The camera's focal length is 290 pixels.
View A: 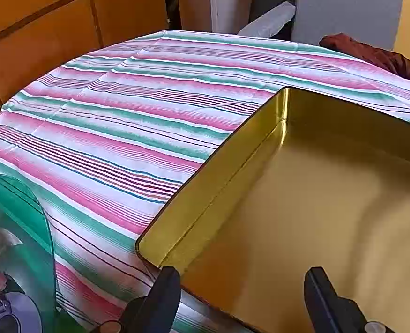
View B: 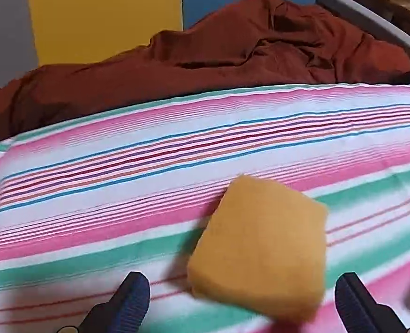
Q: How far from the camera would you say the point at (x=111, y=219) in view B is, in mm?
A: 163
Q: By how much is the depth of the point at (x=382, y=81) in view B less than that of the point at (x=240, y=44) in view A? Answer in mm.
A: 181
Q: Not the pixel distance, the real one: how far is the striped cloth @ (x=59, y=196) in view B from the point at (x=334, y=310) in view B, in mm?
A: 180
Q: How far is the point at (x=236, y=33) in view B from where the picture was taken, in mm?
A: 348
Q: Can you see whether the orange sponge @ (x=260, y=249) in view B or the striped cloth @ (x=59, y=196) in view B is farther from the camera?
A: striped cloth
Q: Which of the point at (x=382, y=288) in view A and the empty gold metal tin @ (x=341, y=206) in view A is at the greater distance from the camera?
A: empty gold metal tin @ (x=341, y=206) in view A
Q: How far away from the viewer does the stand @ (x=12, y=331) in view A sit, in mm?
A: 204
